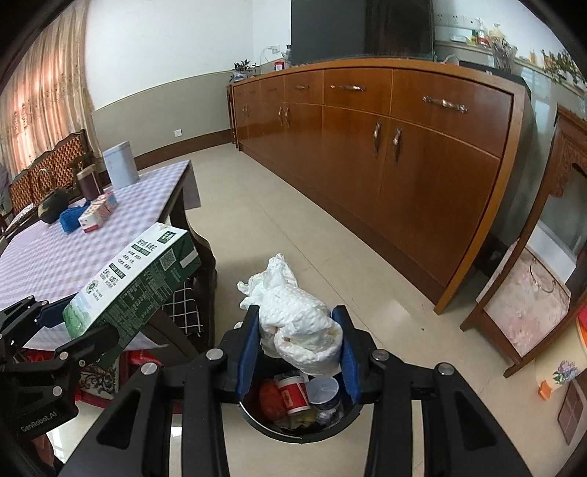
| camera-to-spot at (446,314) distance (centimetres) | 65.8 |
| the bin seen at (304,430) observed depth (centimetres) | 39.6 |
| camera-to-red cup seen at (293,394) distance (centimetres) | 40.9 |
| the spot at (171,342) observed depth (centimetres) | 31.9 |
